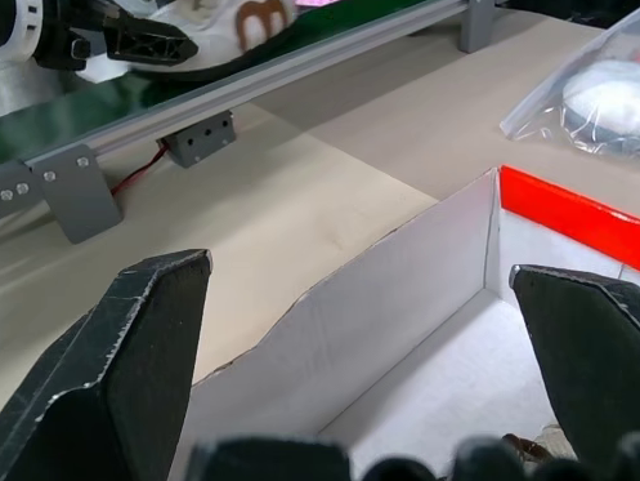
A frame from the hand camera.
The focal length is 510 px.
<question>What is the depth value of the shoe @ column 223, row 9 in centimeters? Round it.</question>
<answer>39</answer>
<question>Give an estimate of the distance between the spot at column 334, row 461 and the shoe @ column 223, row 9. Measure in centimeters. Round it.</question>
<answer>40</answer>
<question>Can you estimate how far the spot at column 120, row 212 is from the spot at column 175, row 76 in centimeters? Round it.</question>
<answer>11</answer>
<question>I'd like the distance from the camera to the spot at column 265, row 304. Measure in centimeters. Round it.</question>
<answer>30</answer>
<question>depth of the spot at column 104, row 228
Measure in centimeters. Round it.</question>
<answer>38</answer>
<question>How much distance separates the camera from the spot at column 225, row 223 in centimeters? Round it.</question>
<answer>37</answer>
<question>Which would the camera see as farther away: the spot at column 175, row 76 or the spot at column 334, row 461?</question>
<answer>spot at column 175, row 76</answer>
